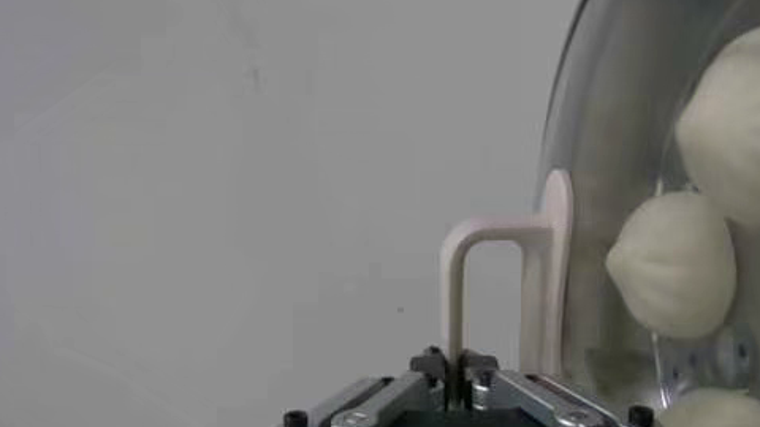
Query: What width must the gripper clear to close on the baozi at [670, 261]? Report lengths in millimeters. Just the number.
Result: 57
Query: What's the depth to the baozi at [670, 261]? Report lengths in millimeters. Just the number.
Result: 252
